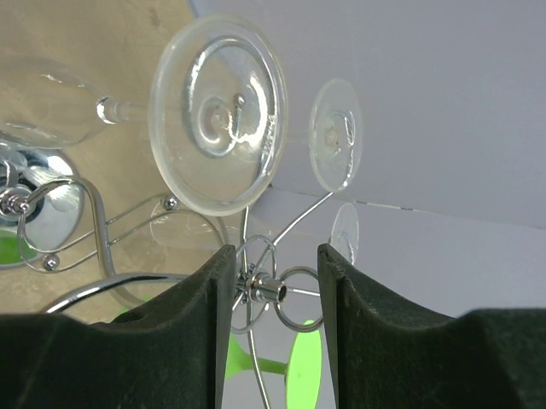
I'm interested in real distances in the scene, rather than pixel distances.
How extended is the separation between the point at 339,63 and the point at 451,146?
219 mm

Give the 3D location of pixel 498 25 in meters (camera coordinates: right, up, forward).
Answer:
(0.257, 0.214, 0.386)

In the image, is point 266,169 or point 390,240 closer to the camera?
point 266,169

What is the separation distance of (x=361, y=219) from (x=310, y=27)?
1.227 feet

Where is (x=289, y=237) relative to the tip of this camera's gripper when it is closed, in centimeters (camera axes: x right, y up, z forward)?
(2.4, -4.4, 55.7)

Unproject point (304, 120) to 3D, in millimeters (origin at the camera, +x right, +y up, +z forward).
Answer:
(49, 164, 619)

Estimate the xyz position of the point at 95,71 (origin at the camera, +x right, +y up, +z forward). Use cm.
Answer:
(-22.6, 17.0, 40.9)

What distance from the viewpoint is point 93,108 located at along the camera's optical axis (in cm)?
41.4

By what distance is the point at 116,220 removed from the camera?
1.508 feet

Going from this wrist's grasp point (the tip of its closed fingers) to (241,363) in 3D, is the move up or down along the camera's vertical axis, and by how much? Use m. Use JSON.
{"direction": "down", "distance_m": 0.106}

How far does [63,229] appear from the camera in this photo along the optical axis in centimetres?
38.7

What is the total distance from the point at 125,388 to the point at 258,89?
0.12 meters

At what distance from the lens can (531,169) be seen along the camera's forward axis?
1.632 ft

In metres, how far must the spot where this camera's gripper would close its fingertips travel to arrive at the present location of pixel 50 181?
0.29

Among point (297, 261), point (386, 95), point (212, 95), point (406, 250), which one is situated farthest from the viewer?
point (297, 261)

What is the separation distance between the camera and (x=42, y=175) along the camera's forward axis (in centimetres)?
35.6

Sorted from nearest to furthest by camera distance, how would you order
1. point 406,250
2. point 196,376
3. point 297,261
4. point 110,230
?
point 196,376
point 110,230
point 406,250
point 297,261

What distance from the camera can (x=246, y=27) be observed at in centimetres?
12.1

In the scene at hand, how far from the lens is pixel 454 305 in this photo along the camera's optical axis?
1.721 ft

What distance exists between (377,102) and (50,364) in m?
0.56

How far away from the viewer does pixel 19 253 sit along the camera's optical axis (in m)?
0.35

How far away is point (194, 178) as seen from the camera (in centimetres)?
11.9

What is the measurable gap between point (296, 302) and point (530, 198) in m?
0.42

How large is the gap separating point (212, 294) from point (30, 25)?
41.0 centimetres

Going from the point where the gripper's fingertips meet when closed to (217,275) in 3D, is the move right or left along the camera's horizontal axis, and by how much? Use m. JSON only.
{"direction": "left", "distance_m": 0.017}
